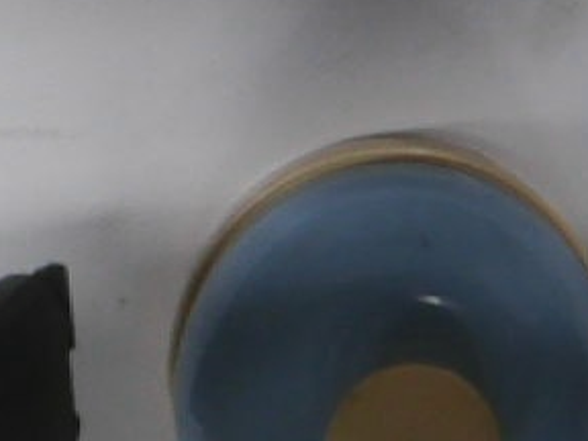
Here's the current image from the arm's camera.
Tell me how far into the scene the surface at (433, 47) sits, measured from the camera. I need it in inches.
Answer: ~6.0in
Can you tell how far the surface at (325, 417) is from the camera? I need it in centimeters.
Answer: ~12.3cm
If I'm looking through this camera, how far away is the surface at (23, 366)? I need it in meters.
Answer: ~0.100m
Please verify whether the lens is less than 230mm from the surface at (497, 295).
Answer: yes
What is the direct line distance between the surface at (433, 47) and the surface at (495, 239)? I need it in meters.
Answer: ~0.040m
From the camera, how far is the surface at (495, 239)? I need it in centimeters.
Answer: ~12.6cm
